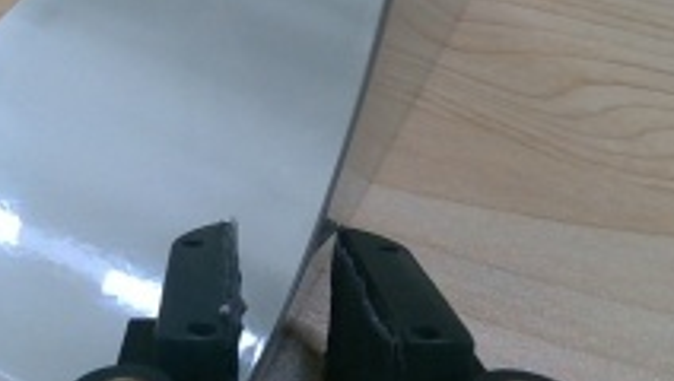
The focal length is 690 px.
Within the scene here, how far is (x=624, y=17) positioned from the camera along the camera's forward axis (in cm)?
17.8

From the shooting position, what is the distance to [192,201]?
125 millimetres

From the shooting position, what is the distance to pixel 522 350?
0.12 m

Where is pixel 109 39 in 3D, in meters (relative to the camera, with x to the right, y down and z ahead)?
(-0.049, -0.033, 0.146)

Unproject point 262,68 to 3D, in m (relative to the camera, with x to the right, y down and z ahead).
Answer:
(-0.016, -0.026, 0.148)

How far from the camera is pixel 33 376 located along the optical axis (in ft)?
0.33

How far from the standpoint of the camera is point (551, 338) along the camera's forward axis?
4.79 inches

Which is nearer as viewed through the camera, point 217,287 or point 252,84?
point 217,287

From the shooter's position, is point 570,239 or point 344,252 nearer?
point 344,252

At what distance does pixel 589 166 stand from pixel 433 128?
0.03 meters

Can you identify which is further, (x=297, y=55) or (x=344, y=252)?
(x=297, y=55)

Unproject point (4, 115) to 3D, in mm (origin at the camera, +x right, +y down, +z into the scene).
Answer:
(-65, -15, 130)

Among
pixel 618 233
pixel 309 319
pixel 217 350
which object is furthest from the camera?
pixel 618 233

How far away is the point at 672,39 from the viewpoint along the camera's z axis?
17.6 centimetres

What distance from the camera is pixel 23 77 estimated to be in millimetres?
136

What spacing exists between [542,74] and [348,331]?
0.09 metres

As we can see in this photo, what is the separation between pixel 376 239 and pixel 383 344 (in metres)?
0.02

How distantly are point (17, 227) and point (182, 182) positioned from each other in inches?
1.22

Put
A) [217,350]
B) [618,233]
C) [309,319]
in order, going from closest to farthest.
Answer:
[217,350], [309,319], [618,233]

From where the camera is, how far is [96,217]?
0.12 m

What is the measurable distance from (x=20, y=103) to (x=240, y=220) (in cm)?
5.2

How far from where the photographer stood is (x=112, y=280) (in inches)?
4.43

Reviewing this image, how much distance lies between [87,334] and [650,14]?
0.15 m
